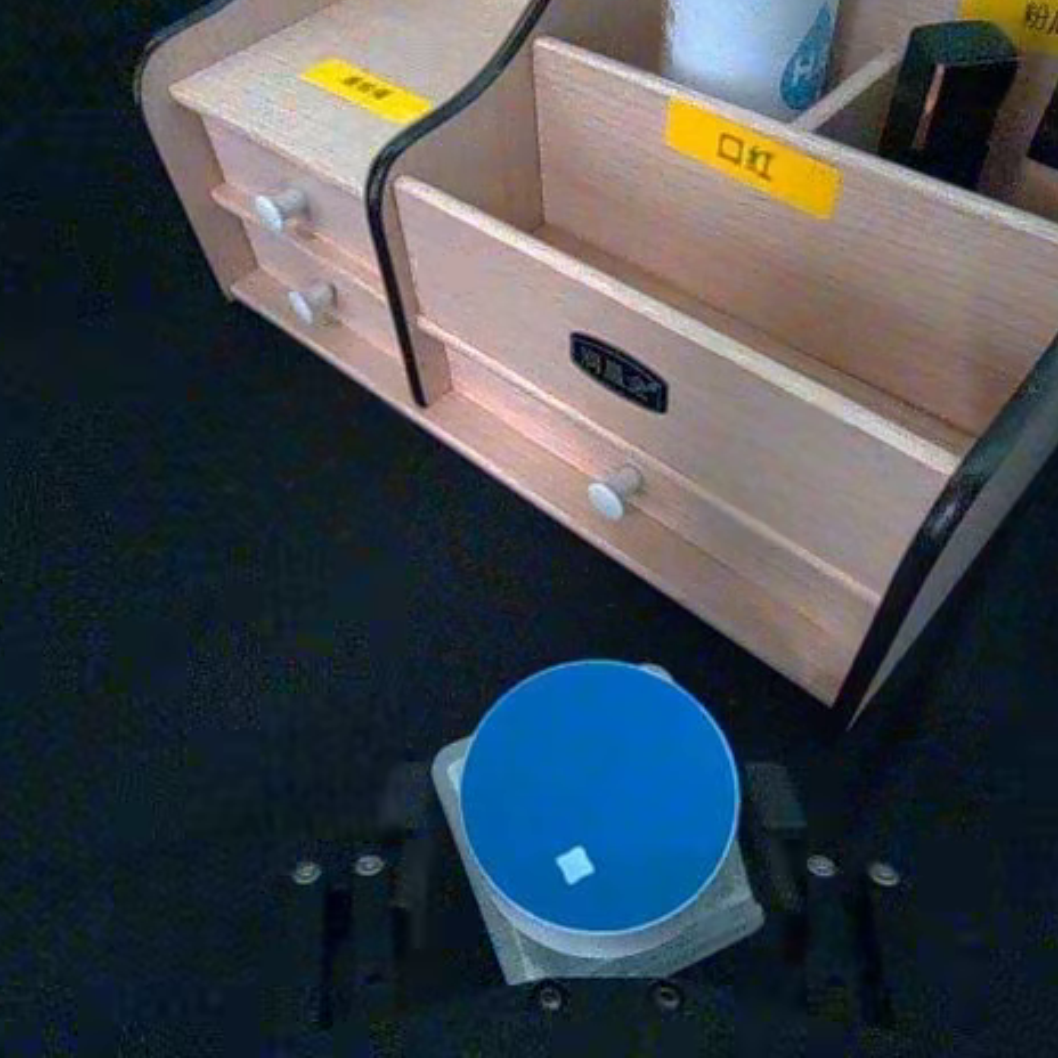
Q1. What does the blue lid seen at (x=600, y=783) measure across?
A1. About 4.6 cm.

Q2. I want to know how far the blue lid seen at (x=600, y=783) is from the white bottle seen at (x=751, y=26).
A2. About 18.5 cm.

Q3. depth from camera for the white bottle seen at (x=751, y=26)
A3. About 22.1 cm.

